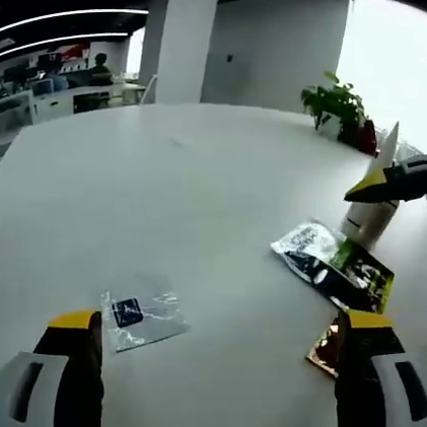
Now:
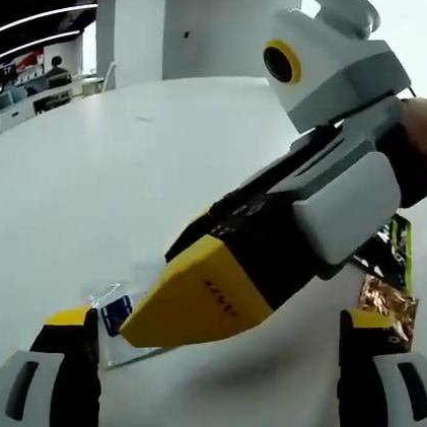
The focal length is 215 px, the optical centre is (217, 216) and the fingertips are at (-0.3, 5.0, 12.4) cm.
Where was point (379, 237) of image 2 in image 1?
[357, 282]
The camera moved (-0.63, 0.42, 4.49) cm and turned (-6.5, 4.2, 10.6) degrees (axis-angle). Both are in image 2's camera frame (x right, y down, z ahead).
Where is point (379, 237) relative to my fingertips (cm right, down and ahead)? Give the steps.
Match in image 1: (357, 282)
Lens distortion: too large to triangulate
Depth by eye ≈ 17.2 cm
Right of the camera ≈ 16.5 cm
Down from the camera ≈ 2.2 cm
From the fingertips = (right, down, depth) - fingertips = (16.5, 2.2, 17.2) - (-0.3, 5.0, 12.4) = (16.8, -2.8, 4.8) cm
Would the fingertips close on that exact spot? no
